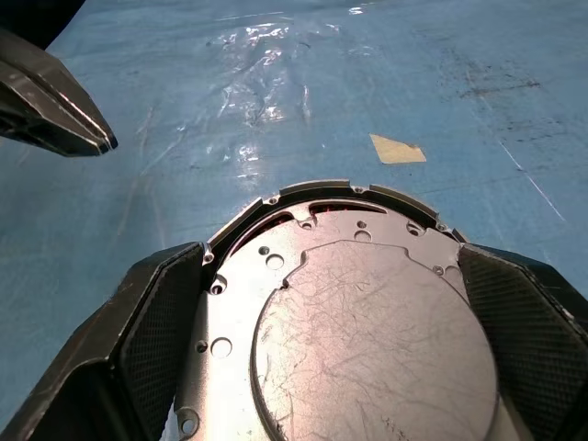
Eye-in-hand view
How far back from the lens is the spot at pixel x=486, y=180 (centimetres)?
17.9 cm or so.
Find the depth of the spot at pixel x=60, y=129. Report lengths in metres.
Estimated at 0.113 m.
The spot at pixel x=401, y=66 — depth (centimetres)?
It's 25.9 cm away.
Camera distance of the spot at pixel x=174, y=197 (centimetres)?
Around 18.6 cm.
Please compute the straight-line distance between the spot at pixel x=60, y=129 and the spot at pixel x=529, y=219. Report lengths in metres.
It's about 0.187 m.
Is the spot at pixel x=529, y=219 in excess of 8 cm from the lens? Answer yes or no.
Yes
